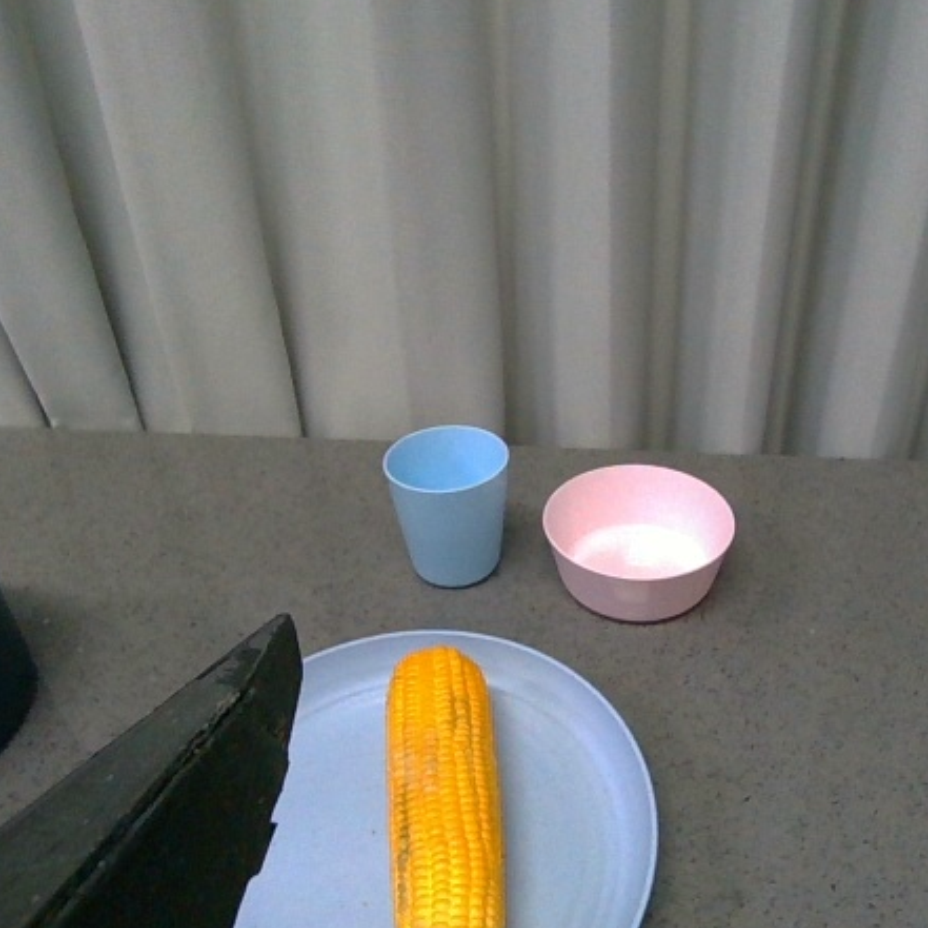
the corn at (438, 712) sideways correction: Left: 6.2 cm.
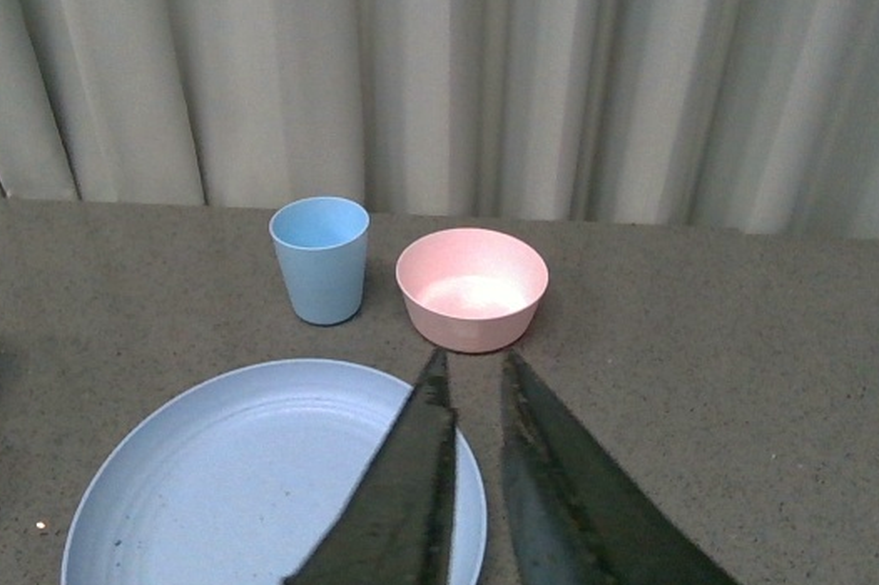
the plate at (208, 507) sideways correction: Left: 12.3 cm.
